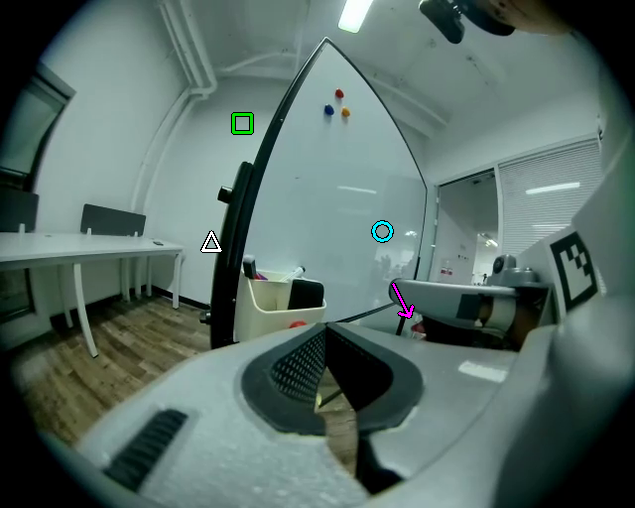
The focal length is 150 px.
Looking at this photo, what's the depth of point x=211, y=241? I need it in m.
~1.48m
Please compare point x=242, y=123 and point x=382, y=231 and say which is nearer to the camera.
Point x=382, y=231
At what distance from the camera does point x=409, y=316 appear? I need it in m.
~1.77m
